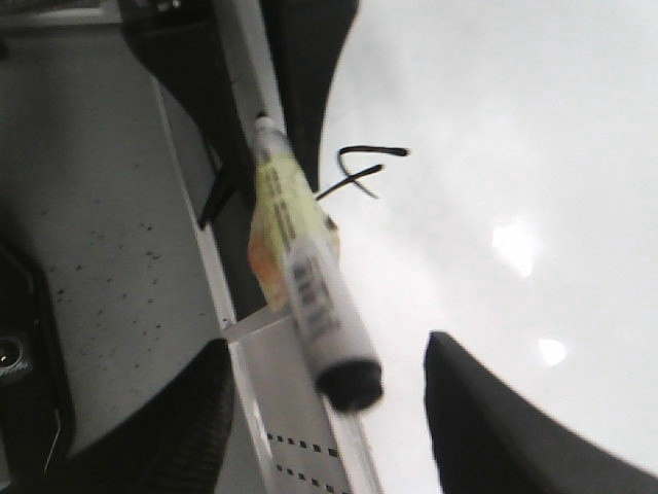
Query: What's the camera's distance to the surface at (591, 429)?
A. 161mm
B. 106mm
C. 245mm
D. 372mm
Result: C
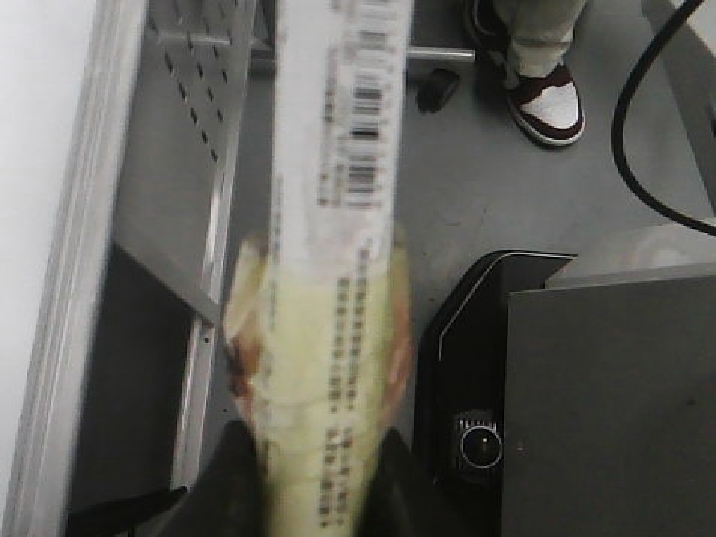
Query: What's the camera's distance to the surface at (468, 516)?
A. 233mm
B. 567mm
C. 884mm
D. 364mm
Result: C
